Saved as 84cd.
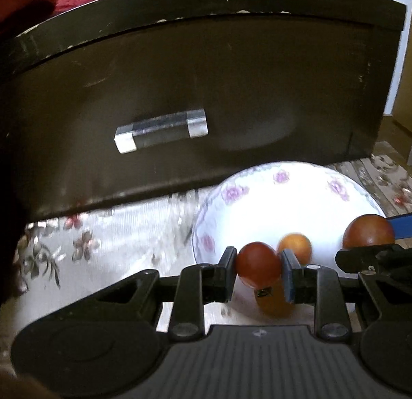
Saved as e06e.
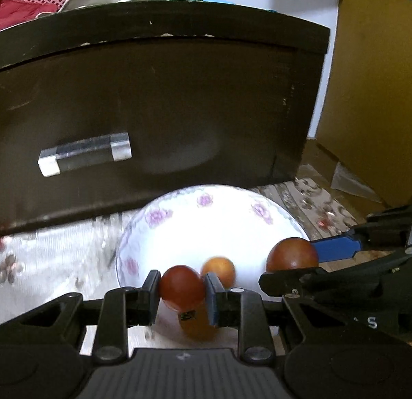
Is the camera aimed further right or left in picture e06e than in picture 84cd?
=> right
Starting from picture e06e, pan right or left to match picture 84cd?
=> left
